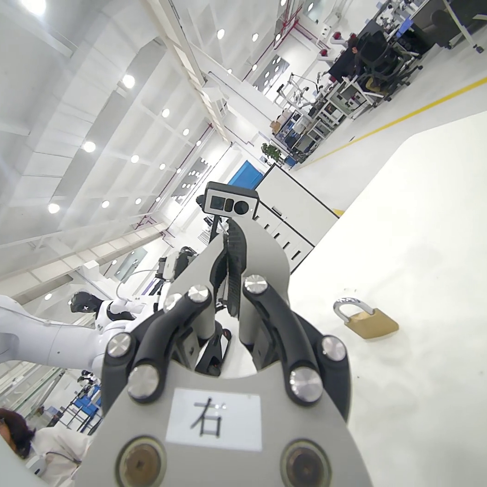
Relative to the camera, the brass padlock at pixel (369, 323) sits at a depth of 23 cm.
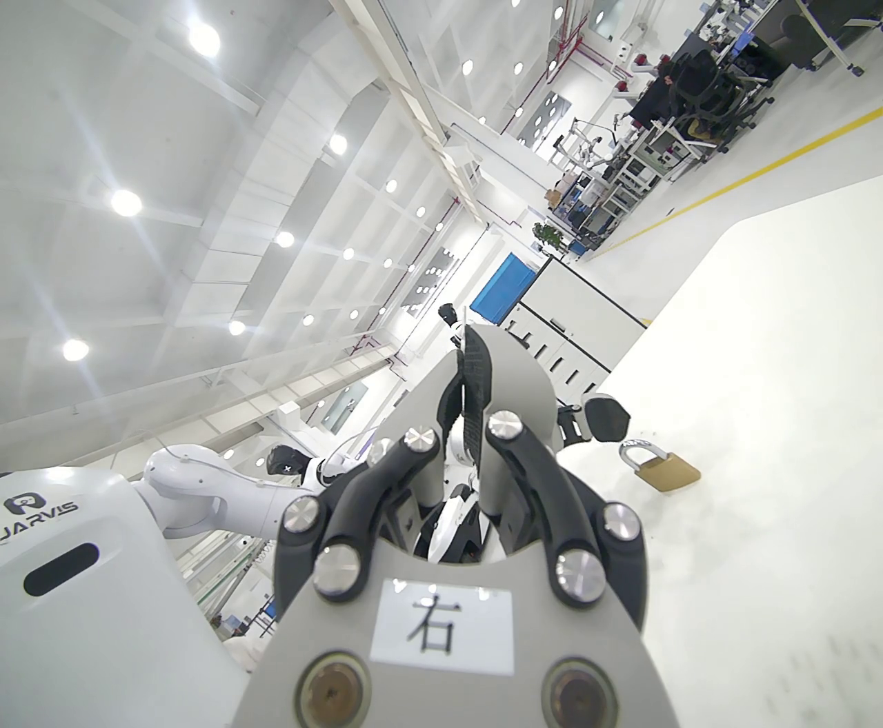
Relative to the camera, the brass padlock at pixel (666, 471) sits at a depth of 29 cm.
